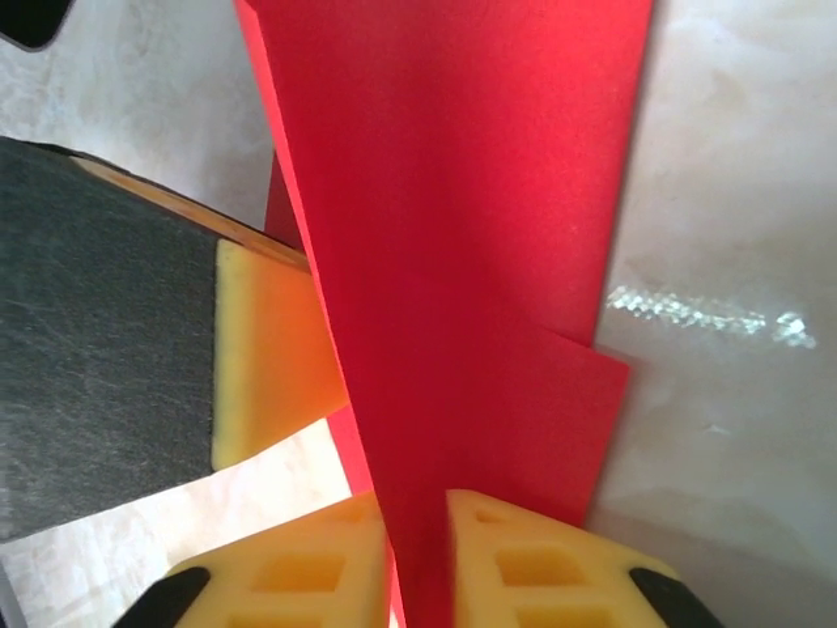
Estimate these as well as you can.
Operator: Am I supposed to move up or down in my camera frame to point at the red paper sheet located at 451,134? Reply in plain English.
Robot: It has to go up to point at the red paper sheet located at 451,134.
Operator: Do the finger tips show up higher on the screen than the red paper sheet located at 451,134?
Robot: No.
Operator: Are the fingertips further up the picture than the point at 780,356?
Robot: No.
